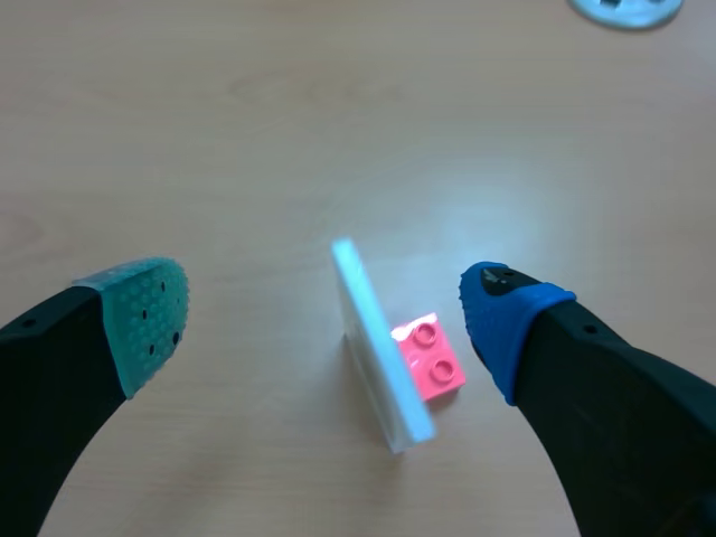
**Question:** Estimate how far the pink brick at (x=433, y=359) lies from the surface at (x=508, y=515) in the physical scene. In inches, please. Just the number.
**Answer:** 2.8

**Question:** The surface at (x=490, y=507) or the surface at (x=156, y=232), farther from camera?
**Answer:** surface at (x=156, y=232)

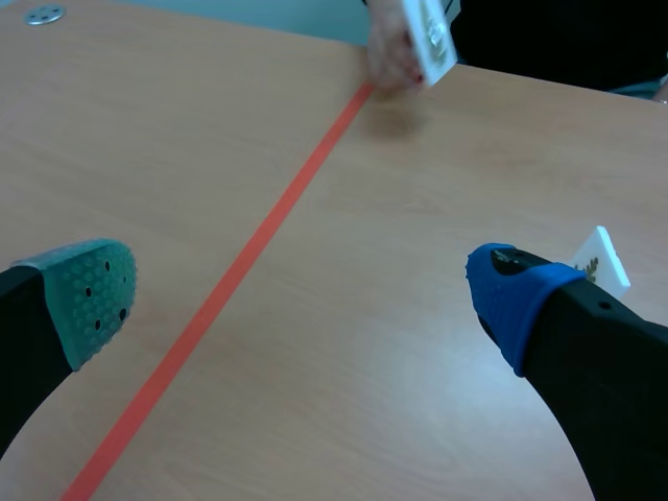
**Question:** Estimate how far the surface at (x=337, y=140) lies from the card at (x=600, y=258) in the physical scene. In inches, please. Just the number.
**Answer:** 13.1

**Question:** The card at (x=600, y=258) or the surface at (x=570, y=151), farther from camera?
**Answer:** surface at (x=570, y=151)

